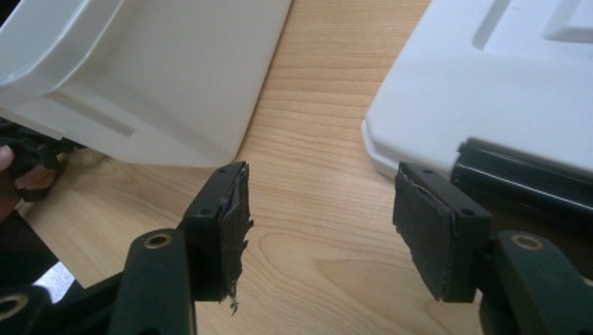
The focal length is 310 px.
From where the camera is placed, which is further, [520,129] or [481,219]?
[520,129]

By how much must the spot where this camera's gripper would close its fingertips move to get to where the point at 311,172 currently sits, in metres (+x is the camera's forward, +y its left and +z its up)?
(0.081, -0.001, 0.003)

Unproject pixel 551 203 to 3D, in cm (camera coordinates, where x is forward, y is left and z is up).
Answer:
(10.5, -8.9, -1.3)

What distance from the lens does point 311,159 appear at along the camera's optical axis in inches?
7.77

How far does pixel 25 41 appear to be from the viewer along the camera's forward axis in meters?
0.244

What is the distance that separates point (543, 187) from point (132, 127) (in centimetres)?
20.1

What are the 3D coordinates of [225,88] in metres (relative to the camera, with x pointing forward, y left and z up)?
(0.210, 0.048, 0.054)

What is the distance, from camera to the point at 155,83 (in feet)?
0.535

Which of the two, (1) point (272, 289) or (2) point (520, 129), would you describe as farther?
(1) point (272, 289)

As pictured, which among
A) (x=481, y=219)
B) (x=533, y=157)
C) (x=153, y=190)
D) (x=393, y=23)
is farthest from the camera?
(x=153, y=190)

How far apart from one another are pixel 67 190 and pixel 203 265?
381 millimetres

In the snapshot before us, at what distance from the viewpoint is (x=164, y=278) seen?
5.6 centimetres

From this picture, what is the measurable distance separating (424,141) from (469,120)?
0.020 metres

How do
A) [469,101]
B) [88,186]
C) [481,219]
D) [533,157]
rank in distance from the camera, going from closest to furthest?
1. [481,219]
2. [533,157]
3. [469,101]
4. [88,186]

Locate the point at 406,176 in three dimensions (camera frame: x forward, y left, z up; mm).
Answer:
(96, -35, -3)

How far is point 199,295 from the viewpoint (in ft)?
0.244

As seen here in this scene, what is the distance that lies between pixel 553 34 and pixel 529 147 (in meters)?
0.058

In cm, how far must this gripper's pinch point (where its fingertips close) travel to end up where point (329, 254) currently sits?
6.9

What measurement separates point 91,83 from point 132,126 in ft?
0.139

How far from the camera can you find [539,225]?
112mm

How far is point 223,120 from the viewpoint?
0.686 ft

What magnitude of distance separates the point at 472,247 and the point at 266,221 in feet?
0.462

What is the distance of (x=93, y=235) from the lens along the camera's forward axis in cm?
29.7

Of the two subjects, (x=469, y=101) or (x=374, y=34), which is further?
(x=374, y=34)

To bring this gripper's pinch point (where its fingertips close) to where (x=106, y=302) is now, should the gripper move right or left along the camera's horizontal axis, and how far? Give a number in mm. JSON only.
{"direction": "left", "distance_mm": 48}

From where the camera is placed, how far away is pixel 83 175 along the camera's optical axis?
356 millimetres

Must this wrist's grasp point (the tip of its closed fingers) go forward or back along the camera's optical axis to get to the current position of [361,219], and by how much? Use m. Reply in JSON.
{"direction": "forward", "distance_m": 0.053}
